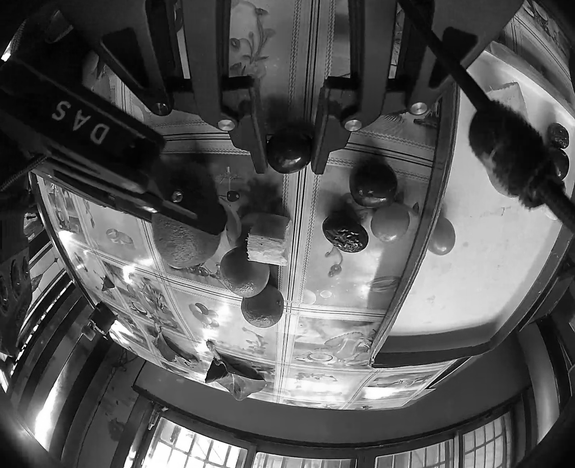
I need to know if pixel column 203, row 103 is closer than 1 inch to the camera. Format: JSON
{"result": false}
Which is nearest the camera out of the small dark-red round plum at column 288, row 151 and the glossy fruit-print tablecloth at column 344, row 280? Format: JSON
{"result": "small dark-red round plum"}
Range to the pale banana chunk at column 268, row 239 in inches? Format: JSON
{"result_in": 4.9}
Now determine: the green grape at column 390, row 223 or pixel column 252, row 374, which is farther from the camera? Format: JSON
{"result": "pixel column 252, row 374"}
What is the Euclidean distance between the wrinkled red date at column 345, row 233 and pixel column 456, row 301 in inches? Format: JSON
{"result_in": 5.9}
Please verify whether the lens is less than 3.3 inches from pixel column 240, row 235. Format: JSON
{"result": false}
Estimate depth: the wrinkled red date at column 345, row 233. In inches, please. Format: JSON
{"result_in": 5.0}
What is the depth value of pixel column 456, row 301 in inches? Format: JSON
{"result_in": 6.3}
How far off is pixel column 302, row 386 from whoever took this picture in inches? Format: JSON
{"result_in": 12.2}
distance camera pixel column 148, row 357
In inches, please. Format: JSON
{"result_in": 14.7}
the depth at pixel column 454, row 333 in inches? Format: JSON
{"result_in": 7.3}
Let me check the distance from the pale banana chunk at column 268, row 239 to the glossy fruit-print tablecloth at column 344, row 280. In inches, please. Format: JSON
{"result_in": 3.1}
